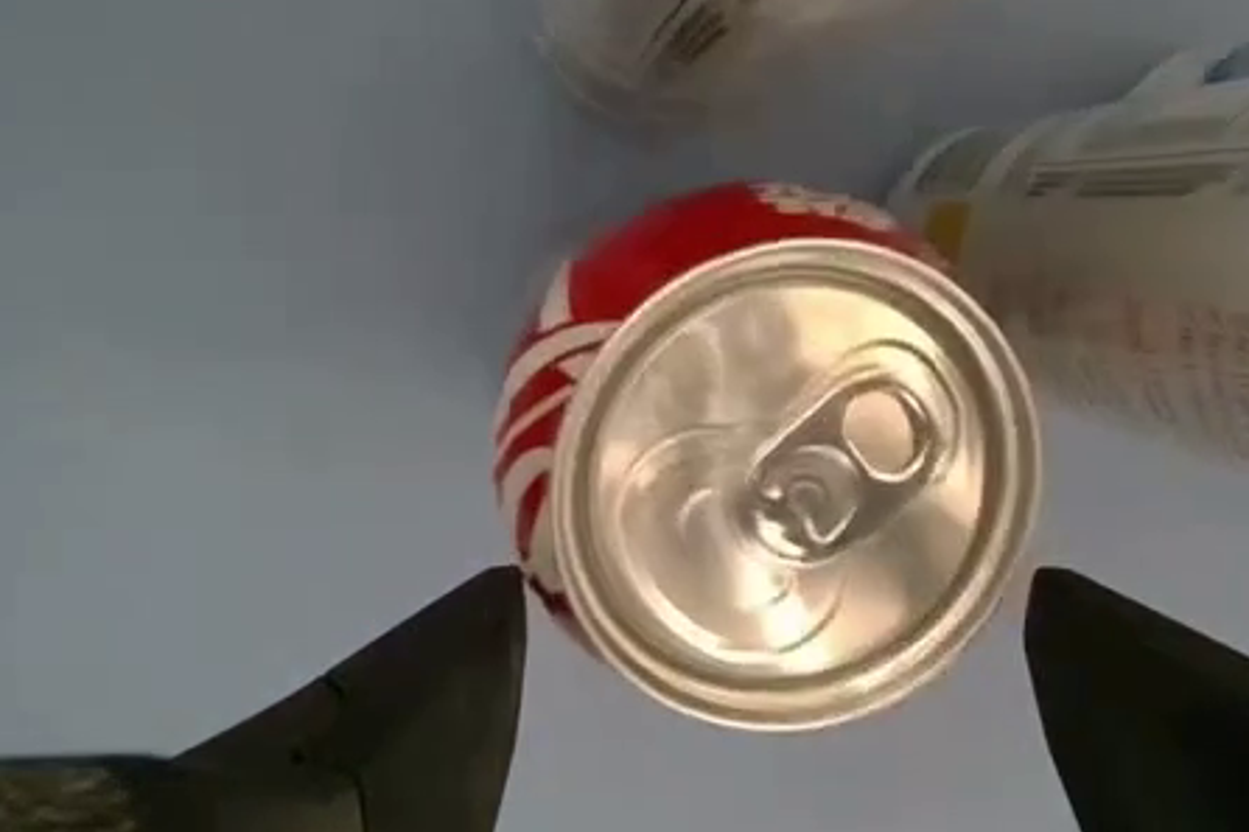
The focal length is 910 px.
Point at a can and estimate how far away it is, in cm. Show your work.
Position in the image: (765, 418)
Edge pixels: (580, 639), (944, 274)
Apparent size = √((944 − 580)² + (639 − 274)²) = 515 px
Physical size ≈ 5.7 cm
Distance = focal length × physical size / apparent size = 910 × 5.7 / 515 = 10.1 cm
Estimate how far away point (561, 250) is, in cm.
19.6
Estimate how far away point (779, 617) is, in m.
0.10
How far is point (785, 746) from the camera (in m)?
0.24
